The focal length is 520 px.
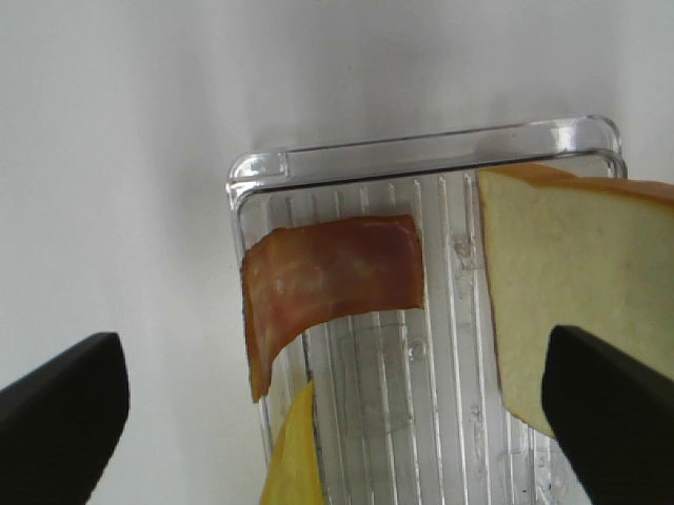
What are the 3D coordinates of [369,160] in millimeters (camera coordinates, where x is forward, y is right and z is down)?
(223, 15, -30)

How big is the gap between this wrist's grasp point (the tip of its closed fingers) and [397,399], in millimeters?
132

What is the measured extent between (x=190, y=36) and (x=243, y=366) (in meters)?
0.142

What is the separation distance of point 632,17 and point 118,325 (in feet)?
0.838

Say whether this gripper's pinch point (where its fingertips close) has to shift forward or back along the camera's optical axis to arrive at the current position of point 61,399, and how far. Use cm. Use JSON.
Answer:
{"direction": "back", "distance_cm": 2.7}

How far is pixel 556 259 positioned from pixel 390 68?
4.00 inches

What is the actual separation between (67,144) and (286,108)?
0.090m

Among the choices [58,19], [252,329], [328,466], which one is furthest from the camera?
[328,466]

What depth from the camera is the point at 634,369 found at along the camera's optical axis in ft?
0.315

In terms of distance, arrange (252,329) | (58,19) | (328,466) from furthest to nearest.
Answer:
1. (328,466)
2. (58,19)
3. (252,329)

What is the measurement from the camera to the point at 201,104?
0.704 feet

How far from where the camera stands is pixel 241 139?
218mm

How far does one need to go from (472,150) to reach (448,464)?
0.483ft

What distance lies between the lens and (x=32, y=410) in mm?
85

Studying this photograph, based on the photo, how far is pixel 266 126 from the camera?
218mm

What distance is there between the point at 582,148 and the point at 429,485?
0.171 meters

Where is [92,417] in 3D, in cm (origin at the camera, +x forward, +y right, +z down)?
(10.4, -4.8, 3.7)

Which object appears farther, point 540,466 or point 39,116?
point 540,466

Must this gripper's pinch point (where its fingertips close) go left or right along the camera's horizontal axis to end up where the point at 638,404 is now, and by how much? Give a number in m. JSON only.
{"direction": "right", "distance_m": 0.051}

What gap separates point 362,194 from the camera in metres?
0.225

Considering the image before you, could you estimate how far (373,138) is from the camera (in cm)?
22.2

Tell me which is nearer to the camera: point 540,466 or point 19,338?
point 19,338

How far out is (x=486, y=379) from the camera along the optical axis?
24.1 centimetres

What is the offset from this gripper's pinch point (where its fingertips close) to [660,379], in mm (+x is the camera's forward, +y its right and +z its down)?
(-28, 58, -5)

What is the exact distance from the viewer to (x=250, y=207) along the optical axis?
22.2cm

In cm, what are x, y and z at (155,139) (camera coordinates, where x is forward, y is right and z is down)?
(21.5, -7.4, -3.7)

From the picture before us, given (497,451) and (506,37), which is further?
(497,451)
